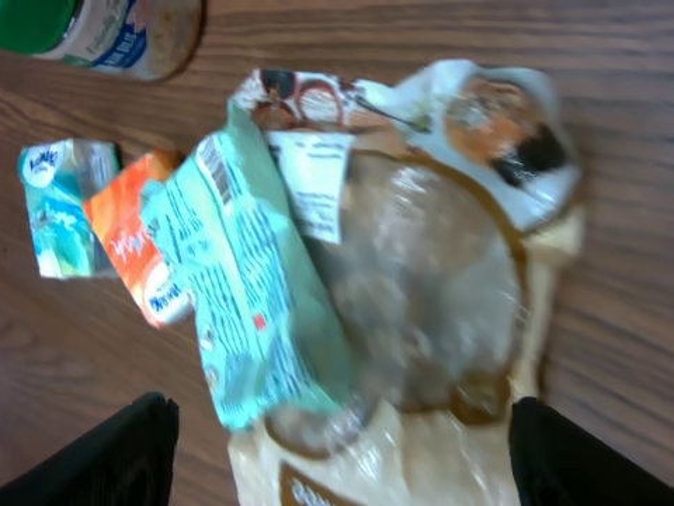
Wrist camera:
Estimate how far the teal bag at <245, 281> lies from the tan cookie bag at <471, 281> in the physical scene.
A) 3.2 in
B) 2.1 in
A
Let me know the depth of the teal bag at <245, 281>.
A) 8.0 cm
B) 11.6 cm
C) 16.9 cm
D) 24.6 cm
C
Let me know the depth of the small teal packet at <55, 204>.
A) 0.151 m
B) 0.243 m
B
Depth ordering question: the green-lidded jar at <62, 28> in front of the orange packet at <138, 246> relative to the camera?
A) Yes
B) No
A
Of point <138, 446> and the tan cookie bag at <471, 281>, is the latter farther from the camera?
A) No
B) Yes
B
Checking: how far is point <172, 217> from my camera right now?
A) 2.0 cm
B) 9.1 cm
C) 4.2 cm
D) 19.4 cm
D
